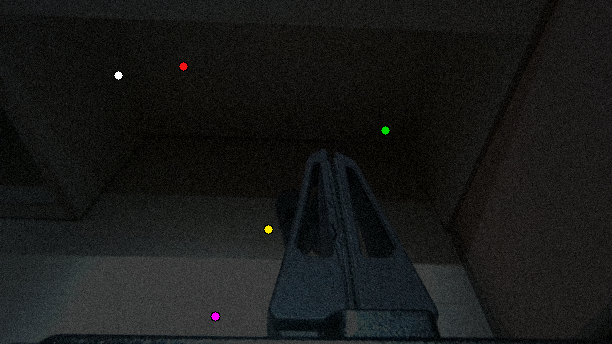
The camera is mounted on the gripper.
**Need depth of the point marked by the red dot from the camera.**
Around 1.20 m.

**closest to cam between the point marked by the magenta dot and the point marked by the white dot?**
The point marked by the magenta dot.

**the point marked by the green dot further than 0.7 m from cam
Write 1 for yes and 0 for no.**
1

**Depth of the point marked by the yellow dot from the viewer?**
Around 0.97 m.

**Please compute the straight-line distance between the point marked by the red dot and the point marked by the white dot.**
Around 0.23 m.

